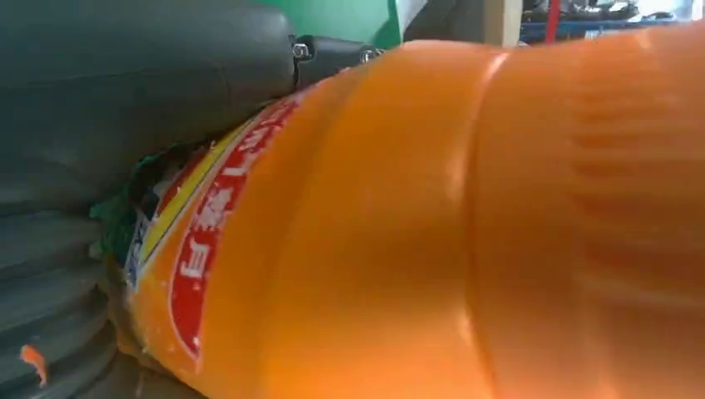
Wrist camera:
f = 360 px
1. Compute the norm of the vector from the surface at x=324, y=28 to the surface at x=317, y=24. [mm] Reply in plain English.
Estimated: 13 mm.
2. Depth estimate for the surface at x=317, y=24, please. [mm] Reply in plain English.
Around 439 mm.
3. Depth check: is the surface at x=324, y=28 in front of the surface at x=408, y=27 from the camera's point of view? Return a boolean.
true
